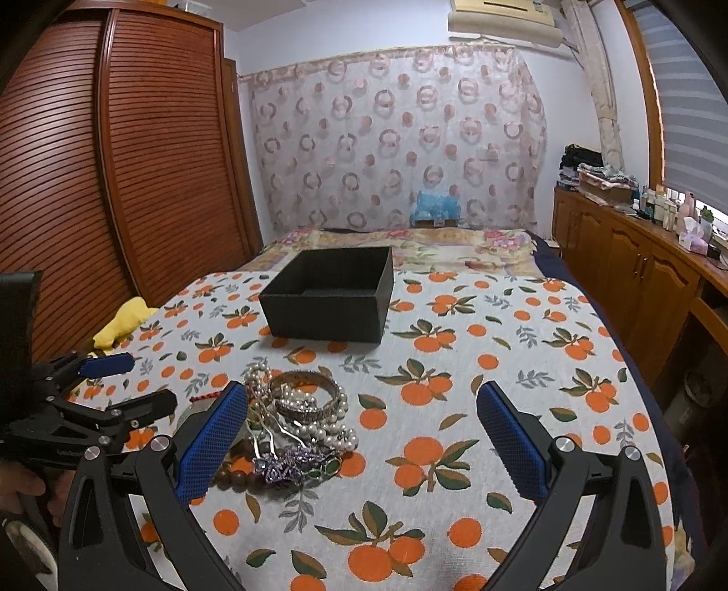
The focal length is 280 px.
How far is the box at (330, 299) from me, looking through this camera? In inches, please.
I'd say 10.6 inches.

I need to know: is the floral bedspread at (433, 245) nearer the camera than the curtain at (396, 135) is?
Yep.

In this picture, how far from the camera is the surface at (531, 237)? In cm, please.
That's 124.1 centimeters.

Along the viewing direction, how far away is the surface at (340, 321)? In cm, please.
The depth is 28.1 centimeters.

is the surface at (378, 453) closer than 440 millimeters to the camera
Yep.

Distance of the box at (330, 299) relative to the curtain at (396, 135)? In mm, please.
They're about 2010 millimeters apart.

